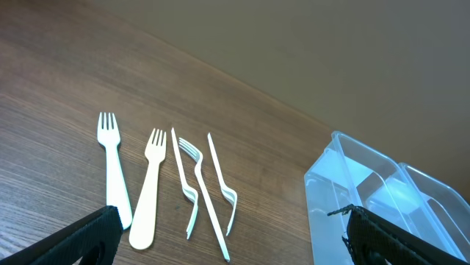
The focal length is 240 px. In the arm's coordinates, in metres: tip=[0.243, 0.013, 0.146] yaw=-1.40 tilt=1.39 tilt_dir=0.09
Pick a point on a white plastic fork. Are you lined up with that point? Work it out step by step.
White plastic fork: at (189, 191)
Where the gripper would land if lowered vertically: below the image
Gap right in the image: about 0.013 m
Gap up in the image: about 0.131 m
Image right, in the arm's axes = (cos(yaw), sin(yaw)) = (cos(-1.40), sin(-1.40)) = (0.170, -0.985)
Image up, in the arm's axes = (-sin(yaw), cos(yaw)) = (0.985, 0.170)
Move = gap right * image right + gap up * image up = 0.013 * (0.170, -0.985) + 0.131 * (0.985, 0.170) = (0.131, 0.009) m
New position = tip + move = (0.243, 0.013) + (0.131, 0.009) = (0.374, 0.022) m
Length of the move = sqrt(0.131^2 + 0.009^2) = 0.131 m
Lined up (within 0.02 m)? 0.131 >= 0.02, so no
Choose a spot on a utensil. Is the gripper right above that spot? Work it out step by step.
Utensil: at (142, 229)
Where the gripper would land if lowered vertically: below the image
Gap right in the image: about -0.025 m
Gap up in the image: about 0.072 m
Image right, in the arm's axes = (cos(yaw), sin(yaw)) = (cos(-1.40), sin(-1.40)) = (0.170, -0.985)
Image up, in the arm's axes = (-sin(yaw), cos(yaw)) = (0.985, 0.170)
Move = gap right * image right + gap up * image up = -0.025 * (0.170, -0.985) + 0.072 * (0.985, 0.170) = (0.067, 0.037) m
New position = tip + move = (0.243, 0.013) + (0.067, 0.037) = (0.310, 0.050) m
Length of the move = sqrt(0.067^2 + 0.037^2) = 0.077 m
Lined up (within 0.02 m)? 0.077 >= 0.02, so no
